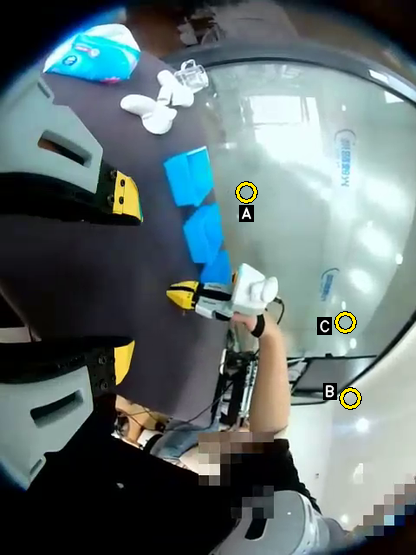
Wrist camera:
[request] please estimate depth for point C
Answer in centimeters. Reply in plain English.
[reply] Point C has a depth from the camera of 99.1 cm.
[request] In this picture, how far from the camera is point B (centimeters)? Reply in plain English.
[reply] Measured from the camera, point B is 182.3 cm away.
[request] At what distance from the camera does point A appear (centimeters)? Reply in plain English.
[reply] From the viewpoint of this photo, point A is 64.3 cm away.
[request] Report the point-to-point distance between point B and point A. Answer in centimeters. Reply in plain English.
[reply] As the crow flies, point B to point A is 314.4 cm.
